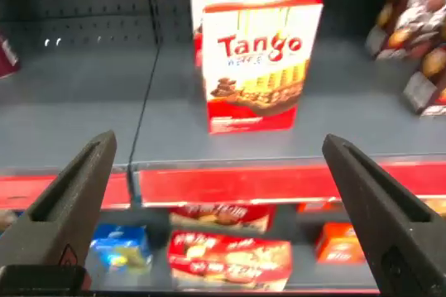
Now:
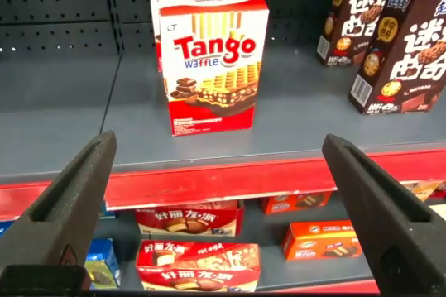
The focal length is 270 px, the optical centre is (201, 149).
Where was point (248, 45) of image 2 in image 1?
[295, 44]
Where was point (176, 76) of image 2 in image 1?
[217, 75]
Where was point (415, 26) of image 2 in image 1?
out of view
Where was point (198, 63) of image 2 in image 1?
[240, 61]
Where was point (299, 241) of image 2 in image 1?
[334, 242]
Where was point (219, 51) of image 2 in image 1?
[264, 50]
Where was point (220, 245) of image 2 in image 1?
[251, 240]
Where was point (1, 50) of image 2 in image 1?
[47, 44]
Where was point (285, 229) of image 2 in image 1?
[318, 229]
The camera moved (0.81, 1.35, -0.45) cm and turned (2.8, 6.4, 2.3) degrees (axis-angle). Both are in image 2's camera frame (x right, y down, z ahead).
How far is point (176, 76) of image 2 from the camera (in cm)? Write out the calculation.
Match in image 1: (217, 75)
Lens distortion: small
With the camera's turn undone = (217, 75) rotated by (-2.8, -6.4, -2.3) degrees = (184, 89)
Disparity in y = 89 - 76 = 13 px
Pixels from centre = 89 - 149 = -60 px
Depth = (focal length * move down - pixels from centre * move ahead) / disparity = (270 * 1.35 - (-60) * (-0.45)) / 13 = (364.5 - 27) / 13 = 337.5 / 13 = 26.0 cm
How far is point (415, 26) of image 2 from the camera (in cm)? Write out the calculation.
Match in image 1: out of view, so can't triangulate
Depth: about 26.5 cm
